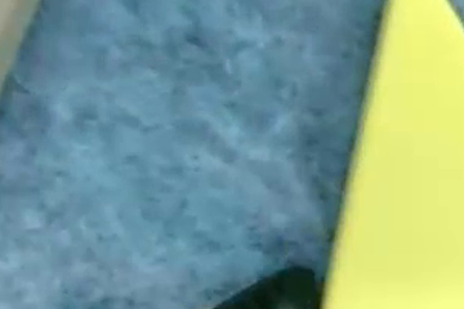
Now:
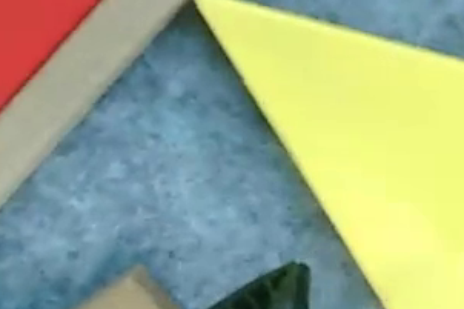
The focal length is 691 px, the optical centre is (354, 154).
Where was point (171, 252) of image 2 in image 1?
[128, 299]
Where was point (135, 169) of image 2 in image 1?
[54, 215]
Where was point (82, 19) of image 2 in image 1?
out of view
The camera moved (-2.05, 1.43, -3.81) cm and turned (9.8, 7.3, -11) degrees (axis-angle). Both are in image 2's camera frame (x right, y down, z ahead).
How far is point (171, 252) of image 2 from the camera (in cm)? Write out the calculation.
Match in image 1: (128, 299)
Lens distortion: small
Corrected for the turn = (128, 299) rotated by (-9.8, -7.3, 11) degrees = (-27, 379)
Shift in x = -27 - 171 = -198 px
Pixels from centre = -27 - 354 = -381 px
Depth = (focal length * move right - pixels from centre * move ahead) / shift = (691 * (-2.05) - (-381) * (-3.81)) / (-198) = (-1416.55 - 1451.61) / (-198) = -2868.16 / (-198) = 14.5 cm
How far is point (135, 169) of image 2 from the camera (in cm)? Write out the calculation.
Match in image 1: (54, 215)
Lens distortion: small
Corrected for the turn = (54, 215) rotated by (-9.8, -7.3, 11) degrees = (-85, 271)
Shift in x = -85 - 135 = -220 px
Pixels from centre = -85 - 354 = -439 px
Depth = (focal length * move right - pixels from centre * move ahead) / shift = (691 * (-2.05) - (-439) * (-3.81)) / (-220) = (-1416.55 - 1672.59) / (-220) = -3089.14 / (-220) = 14.0 cm
